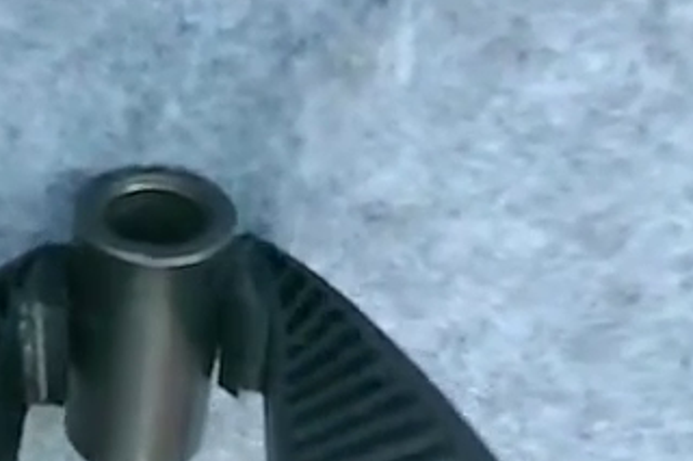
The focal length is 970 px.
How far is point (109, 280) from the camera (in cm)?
10.7
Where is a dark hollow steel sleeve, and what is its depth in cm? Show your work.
Location: (139, 388)
Edges: (69, 314), (218, 329)
Span in the image = √((218 - 69)² + (329 - 314)²) = 150 px
True span ≈ 1.7 cm
Distance from the camera = focal length × true span / span in the image = 970 × 1.7 / 150 = 11.0 cm
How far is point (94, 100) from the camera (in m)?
0.11
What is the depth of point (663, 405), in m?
0.13
